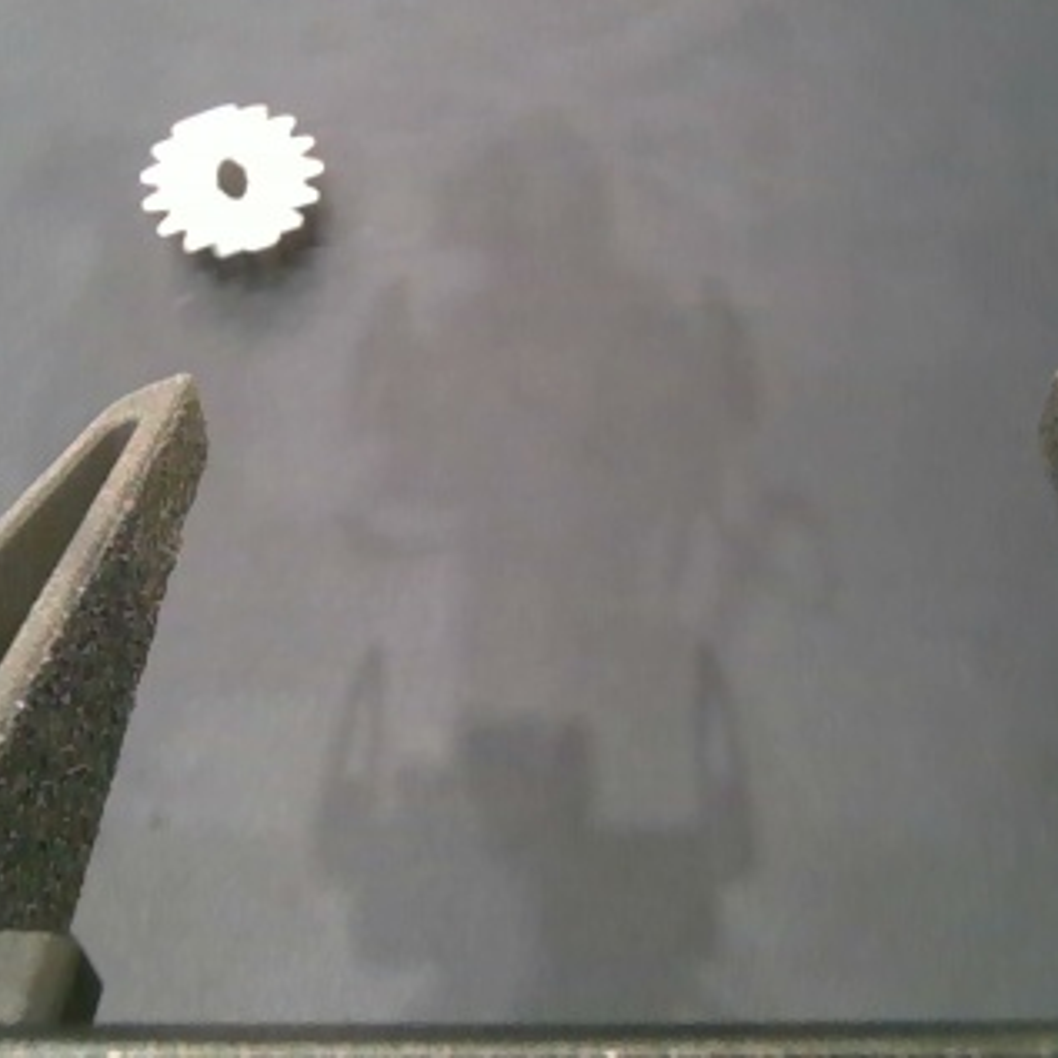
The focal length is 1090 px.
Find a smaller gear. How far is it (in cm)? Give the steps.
Position in the image: (228, 175)
Edge pixels: (153, 189), (322, 172)
Apparent size = sqrt((322 - 153)**2 + (189 - 172)**2) = 170 px
Actual size ~ 5.2 cm
Depth = focal length * actual size / apparent size = 1090 * 5.2 / 170 = 33.3 cm
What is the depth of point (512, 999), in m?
0.32
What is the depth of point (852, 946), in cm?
32.8
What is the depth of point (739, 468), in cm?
35.7
